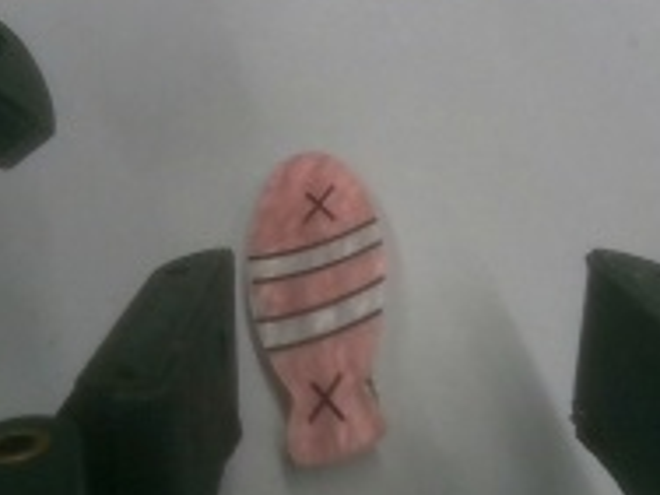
front-most of the spot at [71, 437], the spot at [50, 310] ... the spot at [71, 437]
the spot at [310, 475] depth from viewpoint ... 4.8 in
distance camera to the spot at [279, 29] ... 6.6 in
closest between the spot at [605, 370] and the spot at [261, 215] ... the spot at [605, 370]
camera range to the spot at [503, 219] ... 5.7 in
true distance the spot at [503, 219] to the spot at [71, 437] ... 3.8 in
